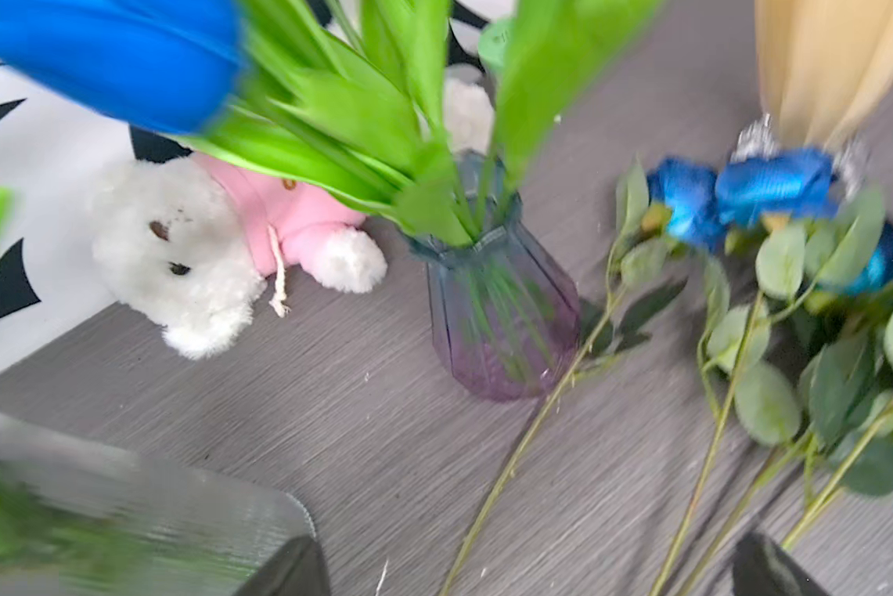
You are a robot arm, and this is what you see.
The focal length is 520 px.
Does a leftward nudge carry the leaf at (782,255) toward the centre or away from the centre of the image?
toward the centre
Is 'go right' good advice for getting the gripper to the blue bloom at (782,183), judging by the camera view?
yes
